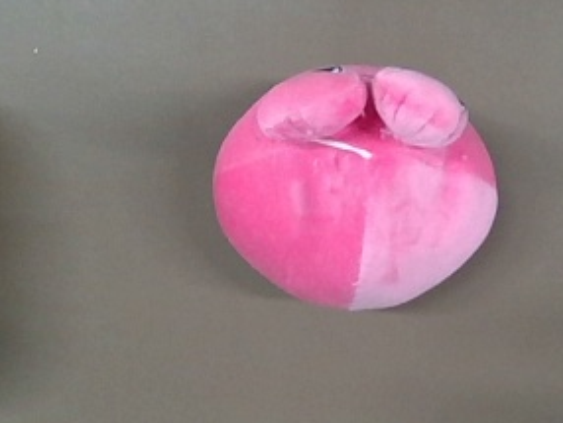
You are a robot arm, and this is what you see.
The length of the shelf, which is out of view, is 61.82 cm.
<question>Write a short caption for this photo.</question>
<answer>A round pink plush toy rests on a plain grey surface.</answer>
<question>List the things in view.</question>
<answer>A pink plush toy and the grey surface beneath it.</answer>
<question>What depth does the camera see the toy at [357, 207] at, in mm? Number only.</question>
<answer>444</answer>
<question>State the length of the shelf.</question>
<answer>The shelf is 61.82 cm long.</answer>
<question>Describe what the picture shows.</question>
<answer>A rounded soft toy in darker and lighter shades of pink, with two flaps at the top and a small white tag or strip, lies on a grey surface.</answer>
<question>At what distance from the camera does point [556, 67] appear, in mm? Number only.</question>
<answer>551</answer>
